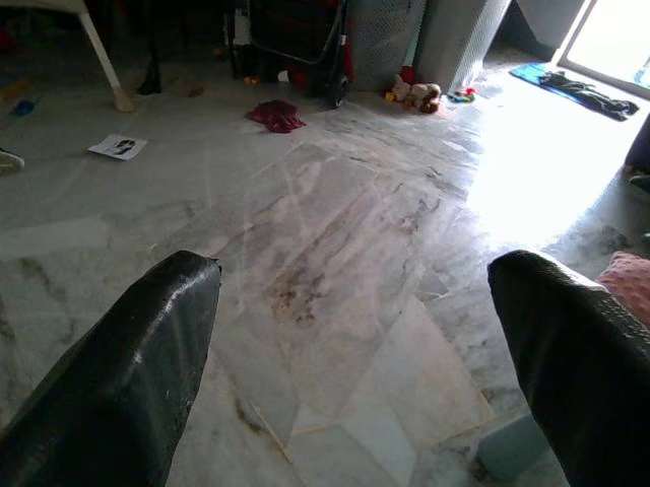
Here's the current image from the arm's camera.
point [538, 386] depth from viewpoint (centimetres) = 8.2
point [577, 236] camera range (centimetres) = 140.8
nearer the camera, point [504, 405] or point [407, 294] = point [504, 405]
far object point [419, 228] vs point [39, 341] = point [419, 228]
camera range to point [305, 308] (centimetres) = 101.6
